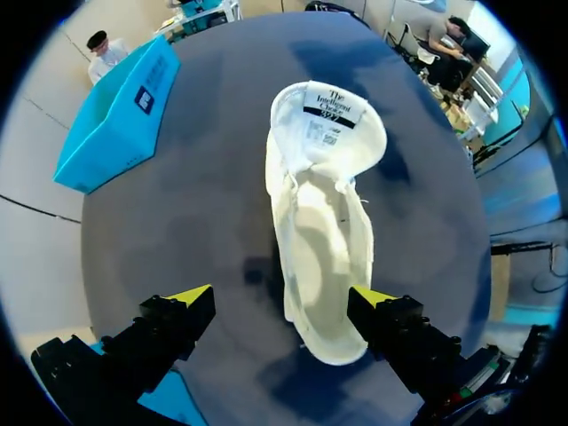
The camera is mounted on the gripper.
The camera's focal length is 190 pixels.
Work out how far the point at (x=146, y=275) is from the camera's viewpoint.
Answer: I'd say 0.247 m.
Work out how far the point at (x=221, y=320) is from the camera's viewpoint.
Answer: I'd say 0.226 m.
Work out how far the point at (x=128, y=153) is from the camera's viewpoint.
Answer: I'd say 0.250 m.
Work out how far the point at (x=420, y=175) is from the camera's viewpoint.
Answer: I'd say 0.241 m.
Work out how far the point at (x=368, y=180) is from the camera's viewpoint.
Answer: I'd say 0.247 m.
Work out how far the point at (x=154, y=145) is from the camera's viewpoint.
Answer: I'd say 0.292 m.
